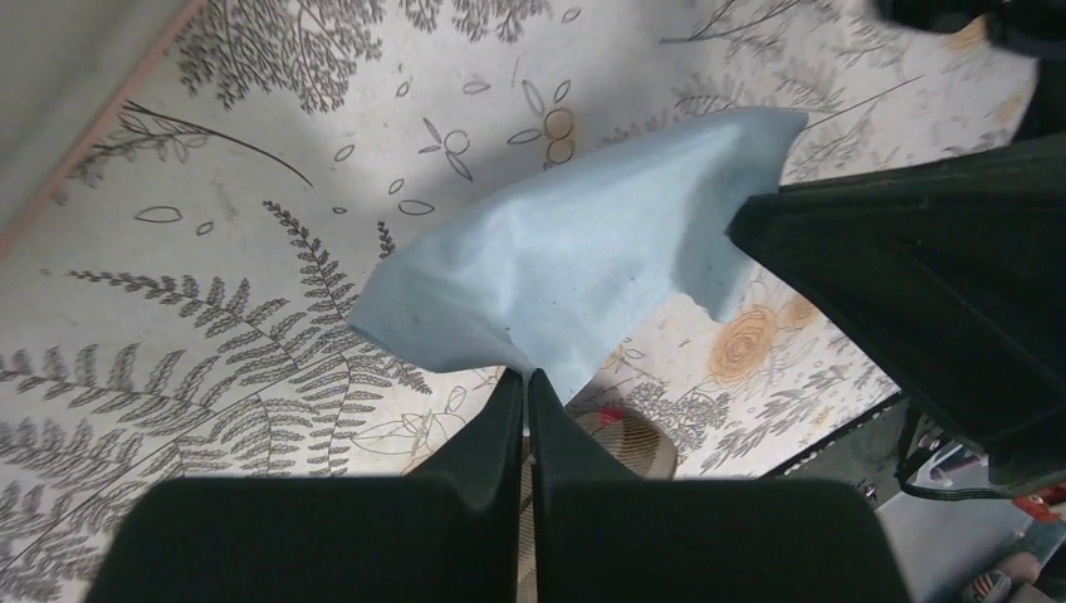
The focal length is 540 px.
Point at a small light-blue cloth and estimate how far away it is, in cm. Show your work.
Pixel: (519, 289)
Edge pixels: (407, 360), (781, 170)
Span in pixels = √((781 − 407)² + (360 − 170)²) = 419 px
Physical span ≈ 10.6 cm
Distance = focal length × physical span ÷ span in pixels = 540 × 10.6 ÷ 419 = 13.7 cm
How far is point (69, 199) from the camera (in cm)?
11.3
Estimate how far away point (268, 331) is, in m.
0.145
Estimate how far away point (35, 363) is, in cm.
12.4
